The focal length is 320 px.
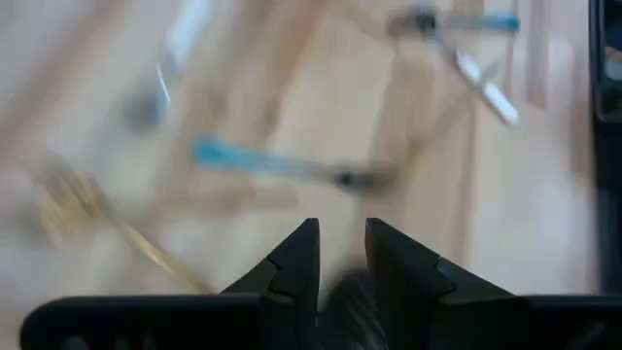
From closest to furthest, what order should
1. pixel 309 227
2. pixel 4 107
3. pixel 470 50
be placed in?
pixel 309 227
pixel 4 107
pixel 470 50

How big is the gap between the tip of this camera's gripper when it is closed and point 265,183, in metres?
0.16

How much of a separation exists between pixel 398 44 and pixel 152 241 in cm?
30.2

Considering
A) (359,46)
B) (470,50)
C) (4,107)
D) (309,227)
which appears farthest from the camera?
(470,50)

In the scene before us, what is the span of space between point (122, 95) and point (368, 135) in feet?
0.72

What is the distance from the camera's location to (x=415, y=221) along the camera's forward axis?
0.28 metres

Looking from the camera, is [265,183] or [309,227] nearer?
[309,227]

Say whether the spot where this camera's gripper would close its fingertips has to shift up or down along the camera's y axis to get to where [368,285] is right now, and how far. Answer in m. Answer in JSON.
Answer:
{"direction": "down", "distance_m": 0.067}

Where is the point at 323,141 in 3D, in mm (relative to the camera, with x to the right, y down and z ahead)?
(8, -33, 285)

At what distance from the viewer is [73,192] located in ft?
0.78

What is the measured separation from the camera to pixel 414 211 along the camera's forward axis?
280mm

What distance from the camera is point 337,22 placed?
1.078 feet

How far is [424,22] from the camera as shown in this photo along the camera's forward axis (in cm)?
34.9

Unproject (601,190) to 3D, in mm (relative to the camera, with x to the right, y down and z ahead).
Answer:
(294, 12, 319)

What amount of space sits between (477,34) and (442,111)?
12.0 cm

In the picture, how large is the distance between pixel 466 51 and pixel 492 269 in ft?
0.77

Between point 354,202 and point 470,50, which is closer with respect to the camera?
point 354,202

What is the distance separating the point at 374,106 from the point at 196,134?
0.545 ft

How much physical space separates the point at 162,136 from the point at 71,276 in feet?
0.40

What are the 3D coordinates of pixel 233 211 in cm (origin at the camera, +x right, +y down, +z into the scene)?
(-6.5, 2.7, 25.4)

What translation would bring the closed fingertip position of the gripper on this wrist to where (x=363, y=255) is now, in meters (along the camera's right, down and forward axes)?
(0.031, 0.045, 0.151)

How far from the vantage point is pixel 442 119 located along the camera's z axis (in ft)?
1.03

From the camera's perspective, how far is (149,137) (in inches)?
10.22

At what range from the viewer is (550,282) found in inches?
11.01

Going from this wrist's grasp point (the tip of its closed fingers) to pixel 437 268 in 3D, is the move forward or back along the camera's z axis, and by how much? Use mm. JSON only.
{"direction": "back", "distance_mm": 41}

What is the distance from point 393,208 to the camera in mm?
277

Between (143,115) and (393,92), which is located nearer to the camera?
(143,115)
